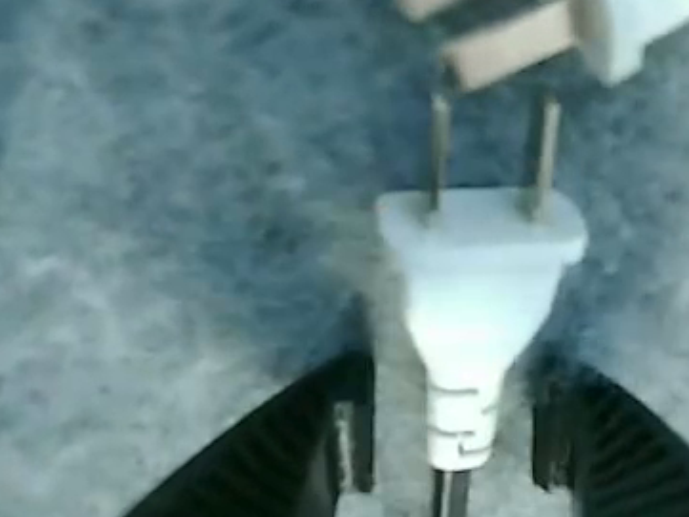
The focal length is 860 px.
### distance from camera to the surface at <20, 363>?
11.8 centimetres.

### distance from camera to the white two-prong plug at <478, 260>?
9.8 centimetres.

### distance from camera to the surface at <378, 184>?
10.4 centimetres.

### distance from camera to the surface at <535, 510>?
12.1 centimetres.

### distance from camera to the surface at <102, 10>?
9.7 centimetres.

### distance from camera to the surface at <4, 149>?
10.5 centimetres.

